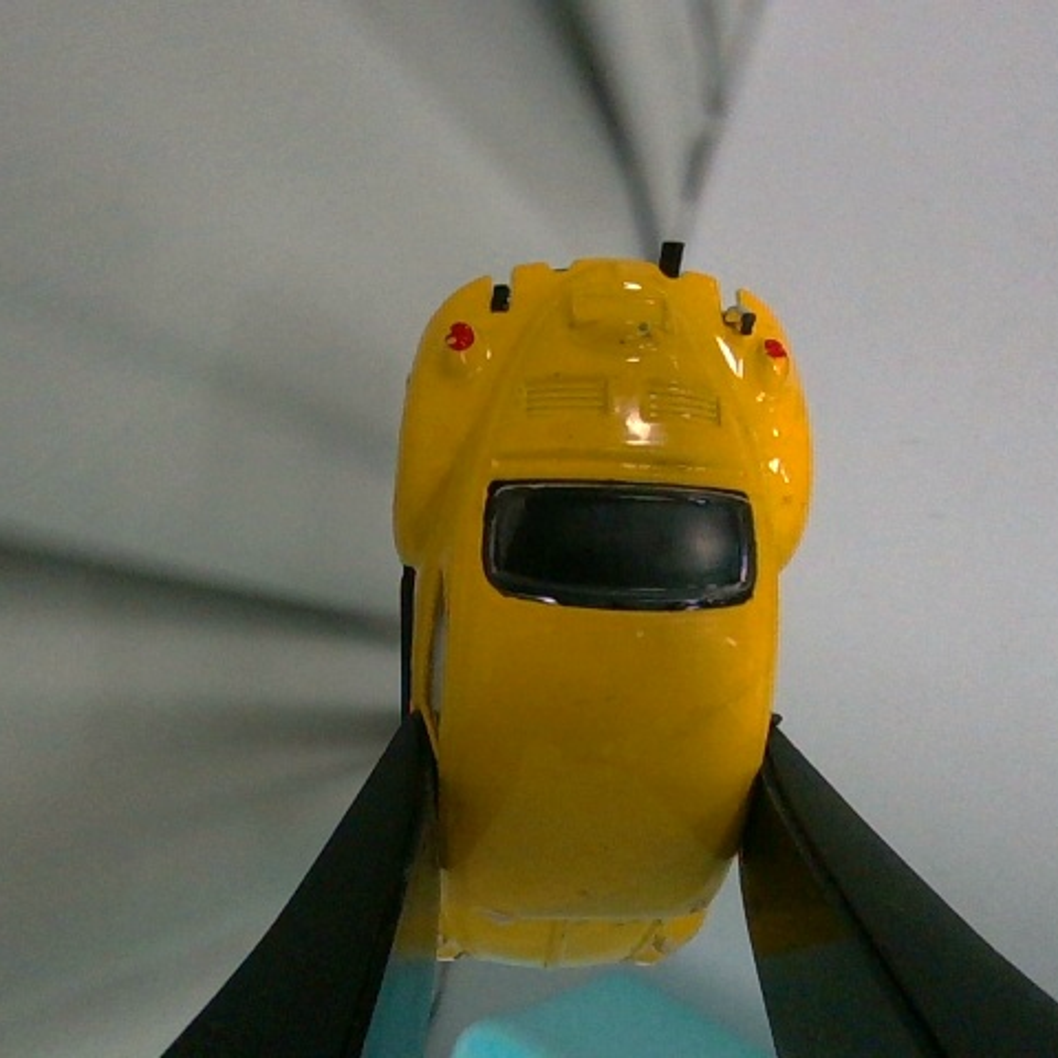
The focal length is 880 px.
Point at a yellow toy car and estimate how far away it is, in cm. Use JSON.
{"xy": [602, 494], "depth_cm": 8.5}
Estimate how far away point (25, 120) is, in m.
0.12
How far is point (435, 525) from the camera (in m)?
0.09
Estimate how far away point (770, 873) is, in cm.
8.1
